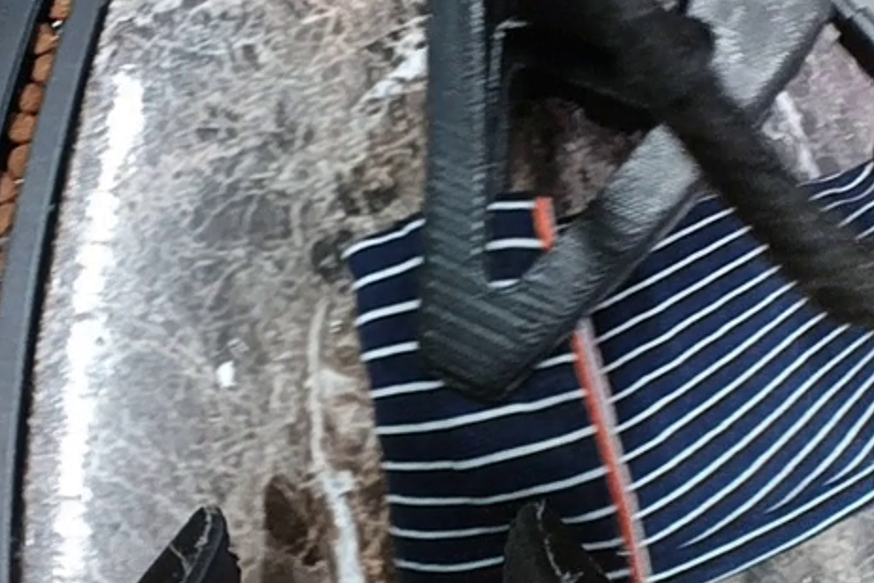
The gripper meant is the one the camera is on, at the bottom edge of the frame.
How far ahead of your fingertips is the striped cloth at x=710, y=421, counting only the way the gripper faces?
Still 3.8 cm.
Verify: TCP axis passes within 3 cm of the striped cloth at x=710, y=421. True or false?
false
